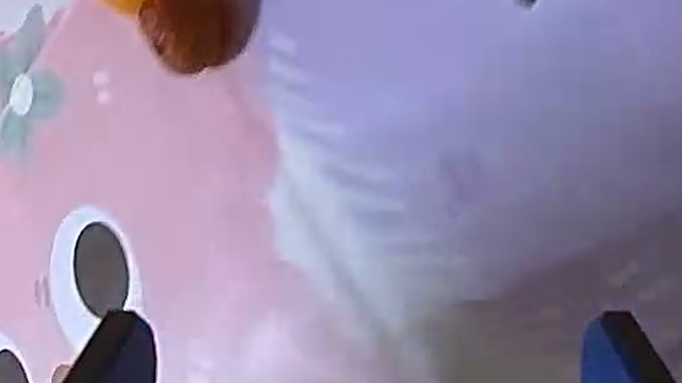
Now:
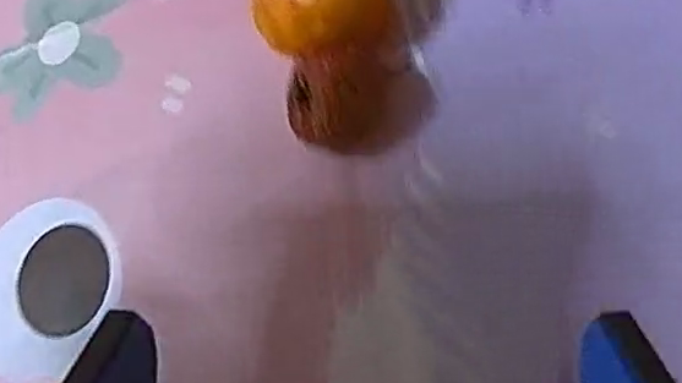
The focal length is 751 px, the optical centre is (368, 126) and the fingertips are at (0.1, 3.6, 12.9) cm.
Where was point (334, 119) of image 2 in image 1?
[183, 52]
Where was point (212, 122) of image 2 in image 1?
[133, 94]
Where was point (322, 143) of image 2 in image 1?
[199, 68]
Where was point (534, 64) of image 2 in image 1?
out of view
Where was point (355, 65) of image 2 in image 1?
out of view
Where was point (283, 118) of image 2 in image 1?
[161, 67]
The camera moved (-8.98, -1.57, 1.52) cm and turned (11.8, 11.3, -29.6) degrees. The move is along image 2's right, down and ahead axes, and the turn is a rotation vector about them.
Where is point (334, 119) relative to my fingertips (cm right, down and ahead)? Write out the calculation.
Match in image 1: (183, 52)
Lens distortion: small
Corrected for the turn = (183, 52) rotated by (-11.8, -11.3, 29.6) degrees = (51, 76)
Disparity in x = 51 - 334 = -283 px
Pixels from centre = 51 - 368 = -317 px
Depth = (focal length · move right - pixels from centre · move ahead) / disparity = (751 · (-8.98) - (-317) · 1.52) / (-283) = (-6743.98 - (-481.84)) / (-283) = -6262.14 / (-283) = 22.1 cm
Right of the camera = (x - centre x) · depth / focal length = (334 - 368) · 22.1 / 751 = -1.0 cm
Down from the camera = (y - centre y) · depth / focal length = (119 - 126) · 22.1 / 751 = -0.2 cm
Offset = (right, down, depth) - fingertips = (-1.0, -0.2, 22.1) - (0.1, 3.6, 12.9) = (-1.1, -3.8, 9.2) cm
If I closed now, would that point be between the fingertips? no
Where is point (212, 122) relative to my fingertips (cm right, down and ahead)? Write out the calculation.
Match in image 1: (133, 94)
Lens distortion: small
Corrected for the turn = (133, 94) rotated by (-11.8, -11.3, 29.6) degrees = (-23, 85)
Disparity in x = -23 - 212 = -235 px
Pixels from centre = -23 - 368 = -391 px
Depth = (focal length · move right - pixels from centre · move ahead) / disparity = (751 · (-8.98) - (-391) · 1.52) / (-235) = (-6743.98 - (-594.32)) / (-235) = -6149.66 / (-235) = 26.2 cm
Right of the camera = (x - centre x) · depth / focal length = (212 - 368) · 26.2 / 751 = -5.4 cm
Down from the camera = (y - centre y) · depth / focal length = (122 - 126) · 26.2 / 751 = -0.1 cm
Offset = (right, down, depth) - fingertips = (-5.4, -0.1, 26.2) - (0.1, 3.6, 12.9) = (-5.5, -3.7, 13.3) cm
If I closed now, would that point be between the fingertips? no
